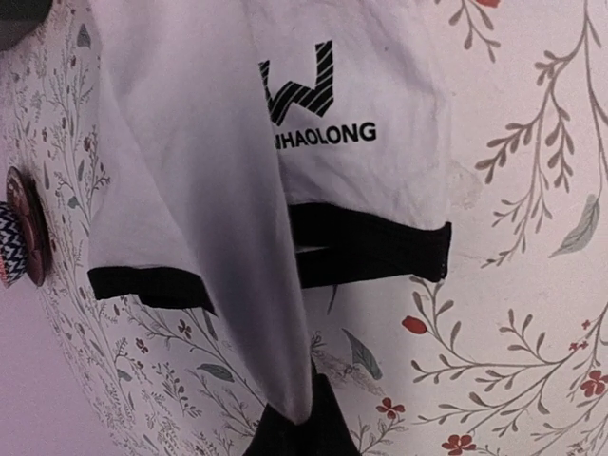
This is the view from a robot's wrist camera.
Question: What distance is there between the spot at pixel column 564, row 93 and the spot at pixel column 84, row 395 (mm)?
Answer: About 684mm

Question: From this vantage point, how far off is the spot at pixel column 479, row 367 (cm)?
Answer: About 11.8cm

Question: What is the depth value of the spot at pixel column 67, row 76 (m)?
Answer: About 0.211m

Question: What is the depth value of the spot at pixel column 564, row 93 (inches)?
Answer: About 3.1in

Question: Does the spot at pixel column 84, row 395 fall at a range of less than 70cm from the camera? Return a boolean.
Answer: True

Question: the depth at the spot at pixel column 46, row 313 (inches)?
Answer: About 15.7in

